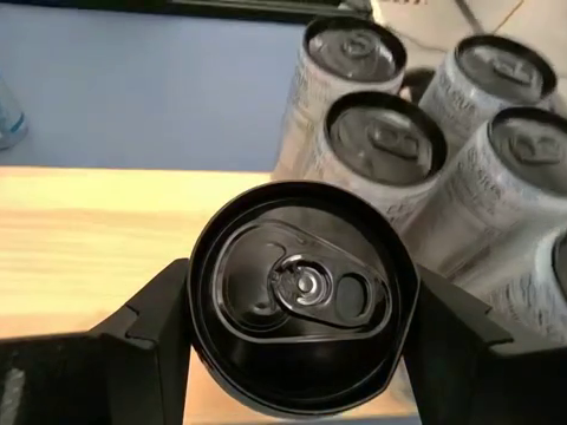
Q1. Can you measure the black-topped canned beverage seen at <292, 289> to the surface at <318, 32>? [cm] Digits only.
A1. 16.1

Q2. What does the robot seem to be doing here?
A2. Picking up or placing a can

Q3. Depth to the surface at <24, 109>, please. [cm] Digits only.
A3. 39.0

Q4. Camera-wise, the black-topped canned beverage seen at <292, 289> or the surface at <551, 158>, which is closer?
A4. black-topped canned beverage seen at <292, 289>

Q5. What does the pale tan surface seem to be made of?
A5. Light-colored wood

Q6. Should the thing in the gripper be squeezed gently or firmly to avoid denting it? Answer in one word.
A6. Gently

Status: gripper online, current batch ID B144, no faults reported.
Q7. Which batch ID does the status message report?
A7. The status message reports batch ID B144.

